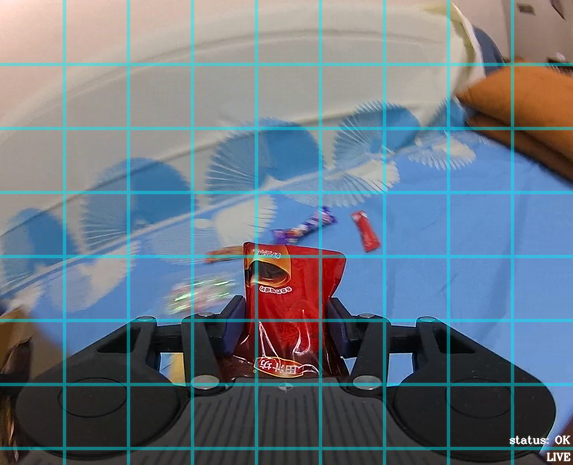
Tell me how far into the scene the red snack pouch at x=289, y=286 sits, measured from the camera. Depth: 6.0 inches.
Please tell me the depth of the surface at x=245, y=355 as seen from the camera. 4.7 inches, roughly.
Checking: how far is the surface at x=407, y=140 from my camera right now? It's about 25.4 inches away.
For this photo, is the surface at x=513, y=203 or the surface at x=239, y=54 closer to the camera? That's the surface at x=513, y=203.
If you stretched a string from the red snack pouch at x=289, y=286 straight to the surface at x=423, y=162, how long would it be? The distance is about 22.6 inches.
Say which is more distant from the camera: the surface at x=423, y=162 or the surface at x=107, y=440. The surface at x=423, y=162 is further.
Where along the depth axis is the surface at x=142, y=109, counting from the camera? It's 18.1 inches away.
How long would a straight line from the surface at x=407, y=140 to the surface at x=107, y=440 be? Around 30.0 inches.
